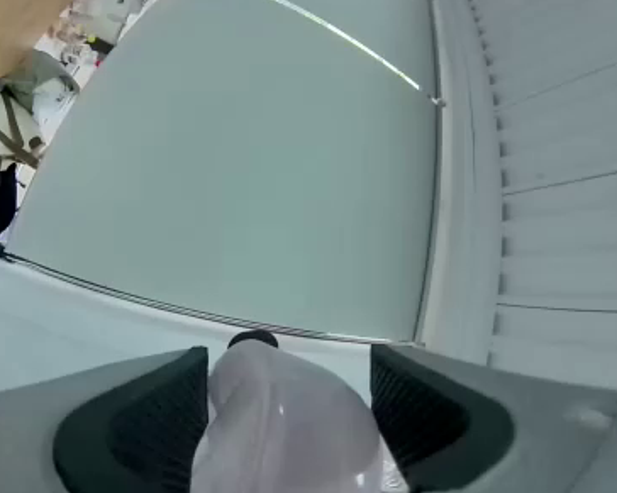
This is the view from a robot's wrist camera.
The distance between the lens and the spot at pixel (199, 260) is 0.91 m.
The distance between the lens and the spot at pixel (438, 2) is 2.11 m.
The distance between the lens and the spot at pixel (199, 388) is 0.08 m.
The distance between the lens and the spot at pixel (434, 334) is 1.37 m.
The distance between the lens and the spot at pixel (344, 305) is 1.20 m.
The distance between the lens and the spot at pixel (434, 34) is 2.01 m.
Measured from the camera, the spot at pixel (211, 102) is 0.97 m away.
